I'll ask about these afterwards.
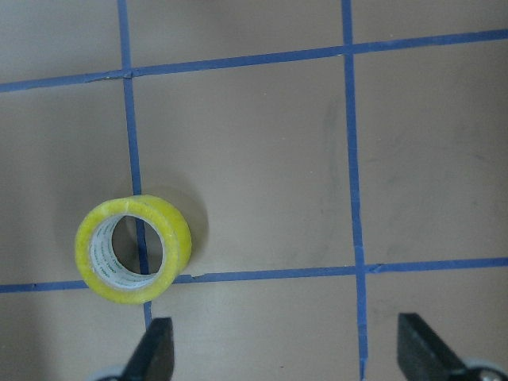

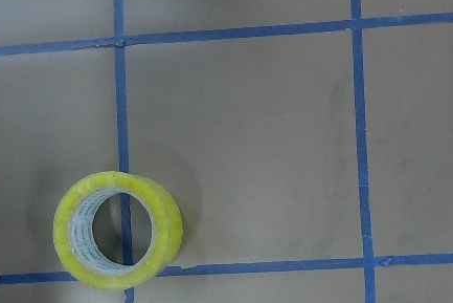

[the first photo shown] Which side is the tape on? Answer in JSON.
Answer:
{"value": "left"}
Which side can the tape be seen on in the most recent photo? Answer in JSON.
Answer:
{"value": "left"}
